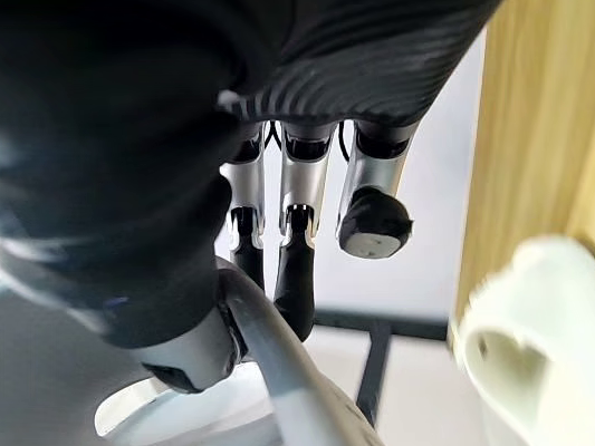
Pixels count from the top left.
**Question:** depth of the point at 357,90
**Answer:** 7 centimetres

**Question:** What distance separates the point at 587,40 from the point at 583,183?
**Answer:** 8 centimetres

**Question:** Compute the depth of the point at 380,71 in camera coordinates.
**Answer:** 7 centimetres

